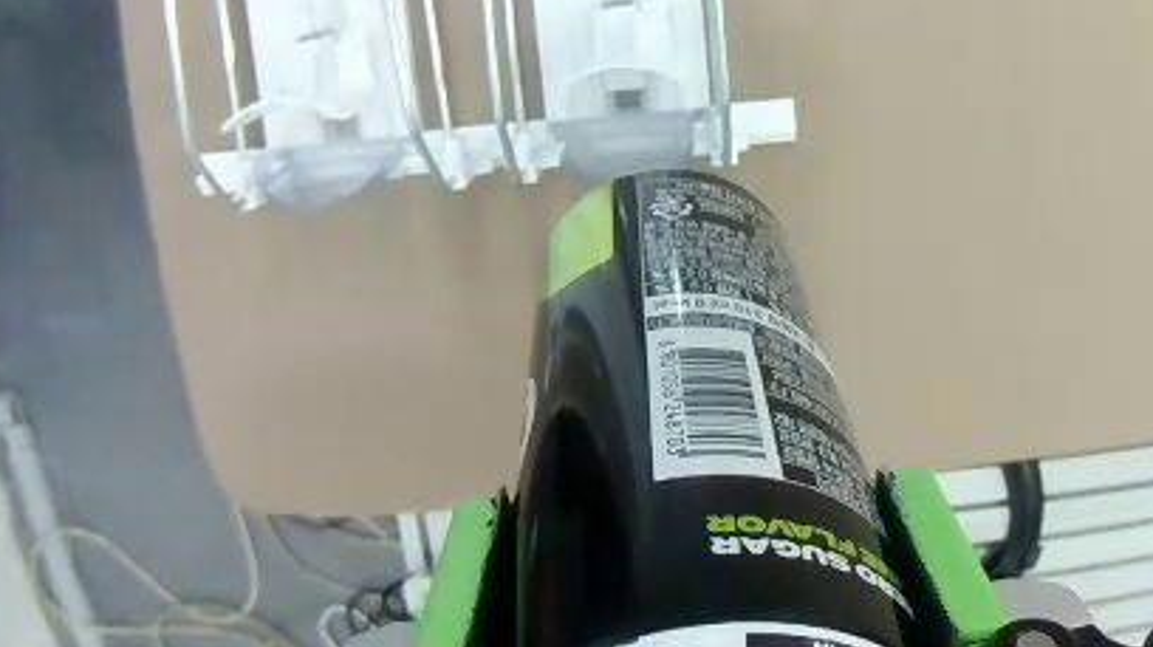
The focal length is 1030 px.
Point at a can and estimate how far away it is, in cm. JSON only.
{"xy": [699, 371], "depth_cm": 14.6}
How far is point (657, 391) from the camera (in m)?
0.143
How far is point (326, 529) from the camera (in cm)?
144.6
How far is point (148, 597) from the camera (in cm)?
148.9
